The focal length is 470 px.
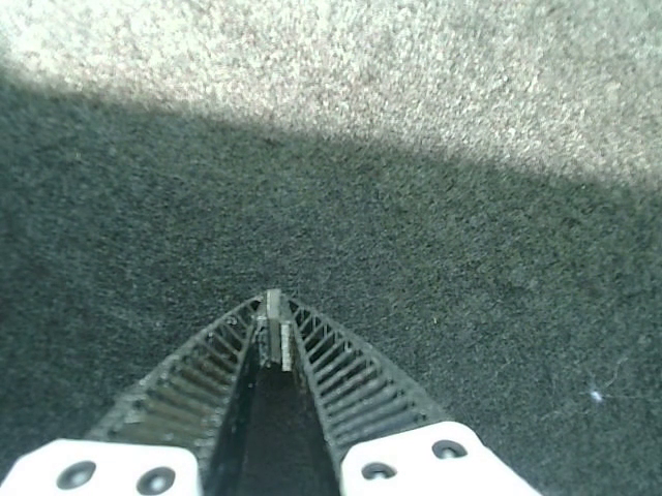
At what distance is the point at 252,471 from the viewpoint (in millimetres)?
126

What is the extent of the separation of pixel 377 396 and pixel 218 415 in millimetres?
30

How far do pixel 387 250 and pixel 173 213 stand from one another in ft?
0.189

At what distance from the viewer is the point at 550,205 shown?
127 mm

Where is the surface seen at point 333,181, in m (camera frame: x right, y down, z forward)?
(0.004, -0.016, 0.125)

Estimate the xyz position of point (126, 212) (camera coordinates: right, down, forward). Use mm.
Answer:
(-50, -7, 124)

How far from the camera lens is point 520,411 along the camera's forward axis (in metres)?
0.128

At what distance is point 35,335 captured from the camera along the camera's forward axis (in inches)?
4.86

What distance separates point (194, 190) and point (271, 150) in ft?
0.075

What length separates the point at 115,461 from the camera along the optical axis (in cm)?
7.0

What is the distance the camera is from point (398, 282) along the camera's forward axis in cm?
12.6

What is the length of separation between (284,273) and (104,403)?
0.058m

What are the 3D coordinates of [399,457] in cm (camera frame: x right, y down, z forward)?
(1.3, 3.4, 7.4)

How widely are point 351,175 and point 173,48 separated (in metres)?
0.057

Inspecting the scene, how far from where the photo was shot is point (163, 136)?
4.87 inches

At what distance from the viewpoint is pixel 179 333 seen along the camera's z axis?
0.408ft

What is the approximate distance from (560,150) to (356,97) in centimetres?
5.7

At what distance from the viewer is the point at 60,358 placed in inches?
4.87
